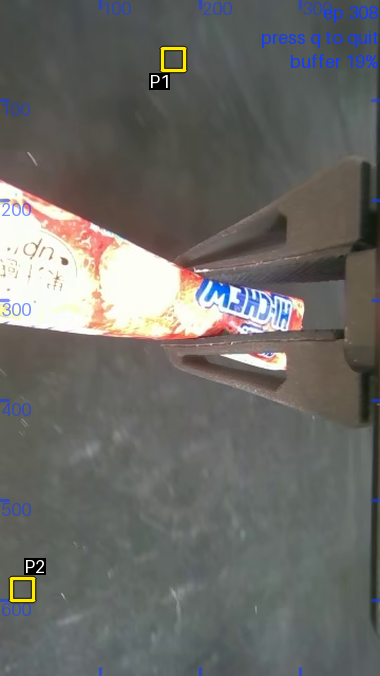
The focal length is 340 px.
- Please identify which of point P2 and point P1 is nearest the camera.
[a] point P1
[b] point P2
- b
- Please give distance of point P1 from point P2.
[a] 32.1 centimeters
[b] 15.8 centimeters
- a
